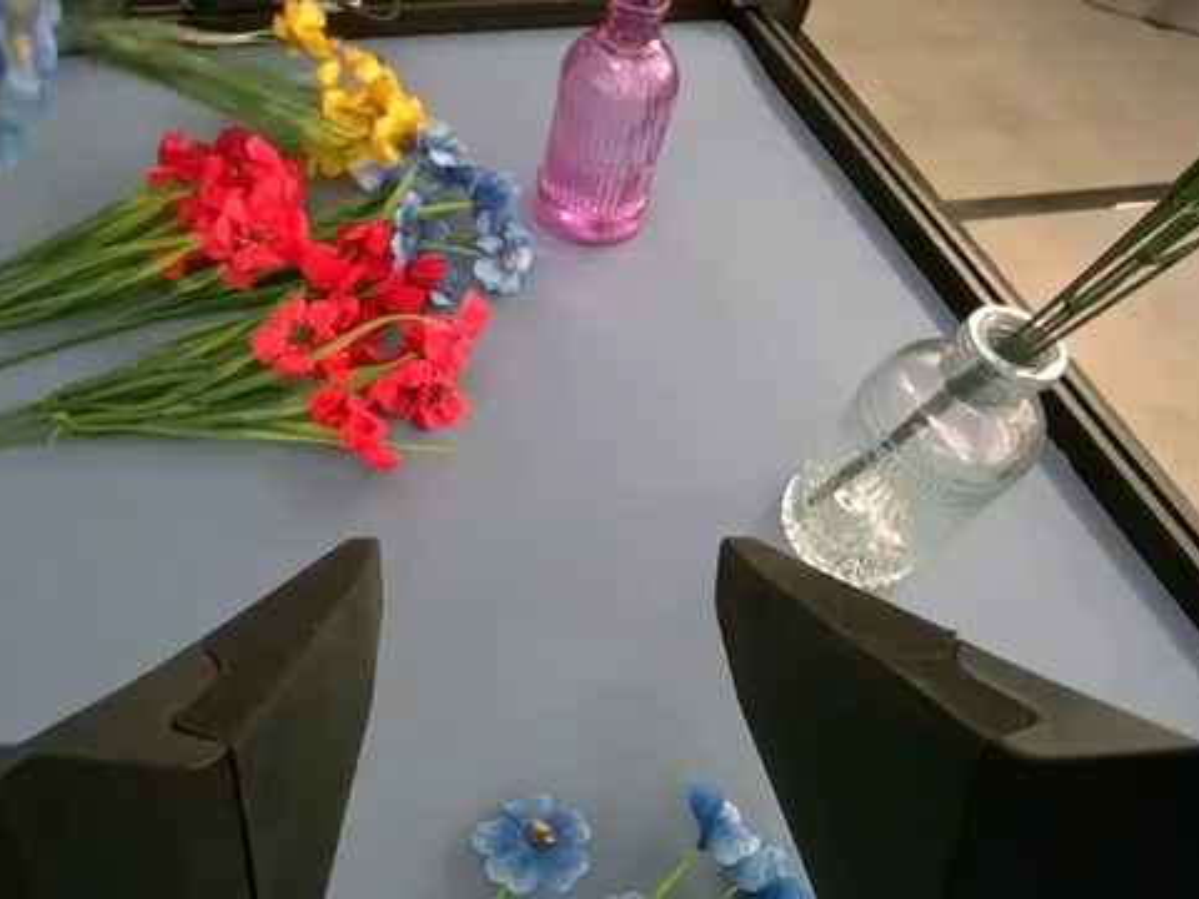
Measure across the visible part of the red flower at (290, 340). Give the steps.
True size ≈ 3.6 cm
Endpoints: (272, 369), (316, 300)
Apparent size = √((316 − 272)² + (369 − 300)²) = 82 px
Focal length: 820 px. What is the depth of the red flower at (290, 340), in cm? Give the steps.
Depth = focal length × true size / apparent size = 820 × 3.6 / 82 = 36.0 cm
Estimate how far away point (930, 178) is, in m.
2.088
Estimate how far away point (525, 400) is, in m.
0.394
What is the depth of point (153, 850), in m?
0.045
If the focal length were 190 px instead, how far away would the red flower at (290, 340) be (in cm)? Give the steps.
Depth = focal length × true size / apparent size = 190 × 3.6 / 82 = 8.3 cm
